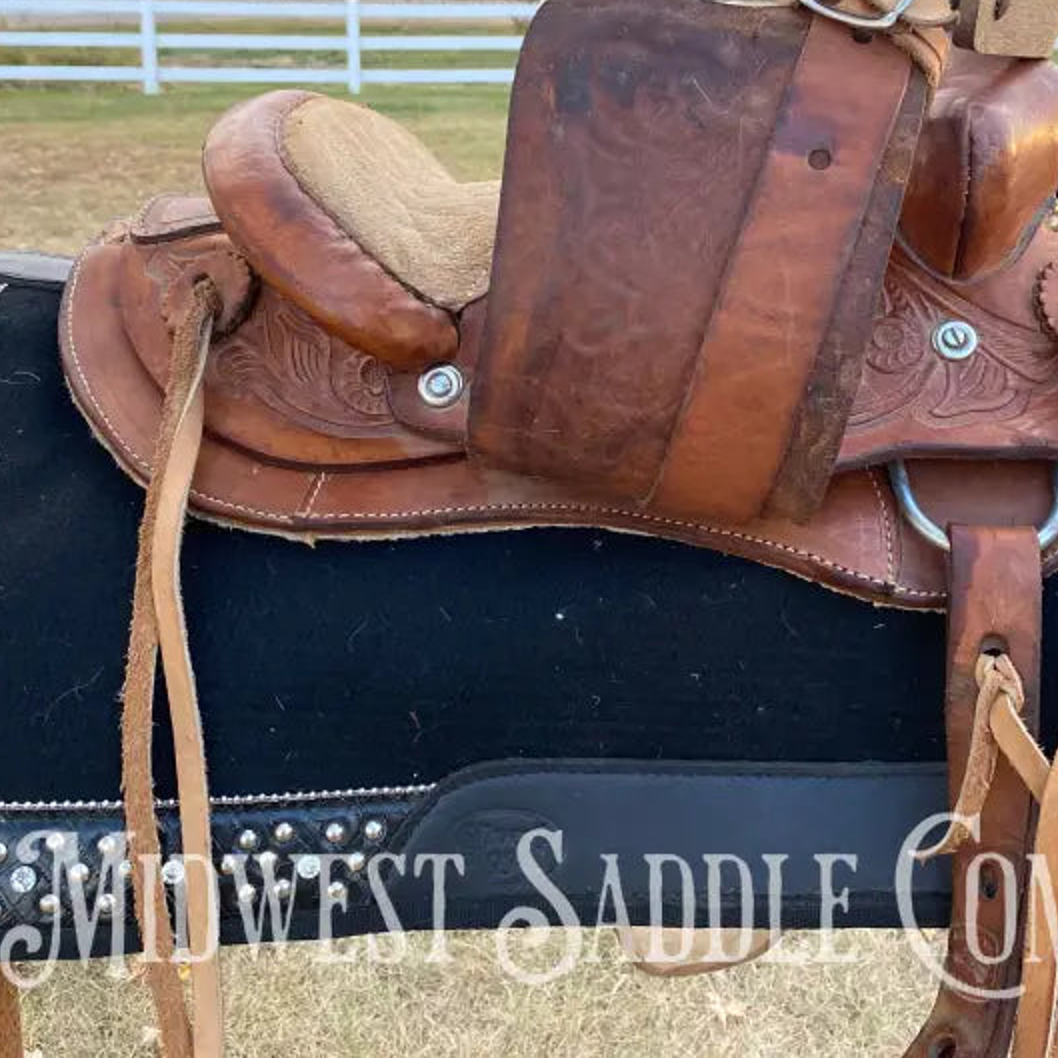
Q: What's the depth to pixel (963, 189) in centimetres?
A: Approx. 74.1 cm
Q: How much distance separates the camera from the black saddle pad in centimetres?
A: Approx. 76.0 cm
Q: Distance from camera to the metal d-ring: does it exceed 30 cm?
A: Yes
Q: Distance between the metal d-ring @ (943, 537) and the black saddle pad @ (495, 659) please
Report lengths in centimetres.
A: Approx. 21.1 cm
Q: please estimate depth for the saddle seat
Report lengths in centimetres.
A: Approx. 76.9 cm
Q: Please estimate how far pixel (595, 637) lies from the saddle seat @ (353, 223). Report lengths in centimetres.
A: Approx. 22.2 cm
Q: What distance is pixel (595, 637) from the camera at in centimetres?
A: Approx. 76.4 cm
